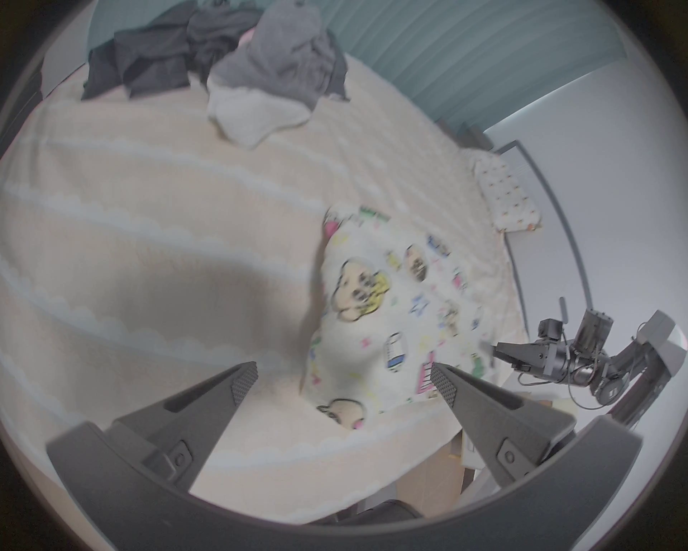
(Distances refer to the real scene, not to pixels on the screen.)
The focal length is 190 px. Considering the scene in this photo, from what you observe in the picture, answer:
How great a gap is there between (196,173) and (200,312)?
123 millimetres

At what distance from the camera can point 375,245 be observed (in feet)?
0.534

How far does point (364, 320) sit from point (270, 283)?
0.266 feet

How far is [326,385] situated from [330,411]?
0.022 meters

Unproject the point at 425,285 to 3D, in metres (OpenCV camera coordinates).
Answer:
(0.092, 0.011, 0.197)

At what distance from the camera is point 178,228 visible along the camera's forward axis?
112 millimetres

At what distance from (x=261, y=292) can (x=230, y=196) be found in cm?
9.1

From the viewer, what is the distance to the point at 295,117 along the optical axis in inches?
7.57

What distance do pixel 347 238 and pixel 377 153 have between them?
259 mm

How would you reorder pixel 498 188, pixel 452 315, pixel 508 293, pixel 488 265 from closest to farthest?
1. pixel 452 315
2. pixel 488 265
3. pixel 508 293
4. pixel 498 188

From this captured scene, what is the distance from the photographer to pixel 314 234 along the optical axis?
0.182 metres

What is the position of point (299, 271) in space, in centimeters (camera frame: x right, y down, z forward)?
(-3.9, -0.4, 16.3)

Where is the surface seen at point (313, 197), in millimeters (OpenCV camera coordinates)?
(-33, -85, 193)

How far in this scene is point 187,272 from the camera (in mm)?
111

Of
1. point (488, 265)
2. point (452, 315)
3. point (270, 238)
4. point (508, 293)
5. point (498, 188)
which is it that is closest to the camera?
point (270, 238)

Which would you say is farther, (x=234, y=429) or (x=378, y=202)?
(x=378, y=202)

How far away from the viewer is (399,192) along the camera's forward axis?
0.992ft

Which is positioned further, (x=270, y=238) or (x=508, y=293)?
(x=508, y=293)

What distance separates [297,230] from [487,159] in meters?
1.461

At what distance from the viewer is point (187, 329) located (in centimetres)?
10.2

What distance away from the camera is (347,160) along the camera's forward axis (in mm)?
247

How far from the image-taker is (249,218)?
0.148 metres
